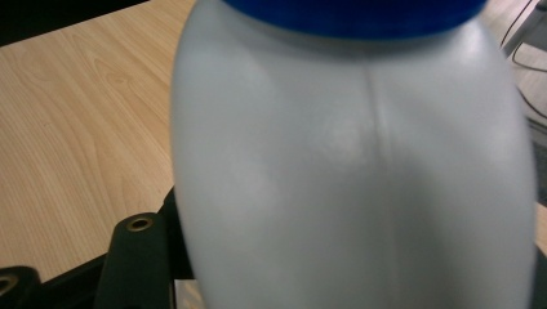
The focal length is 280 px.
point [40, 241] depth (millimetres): 220
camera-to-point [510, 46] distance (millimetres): 1153
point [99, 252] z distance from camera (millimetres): 217
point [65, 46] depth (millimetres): 376
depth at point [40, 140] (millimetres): 278
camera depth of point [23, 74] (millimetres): 339
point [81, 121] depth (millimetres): 296
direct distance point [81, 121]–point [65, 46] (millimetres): 157
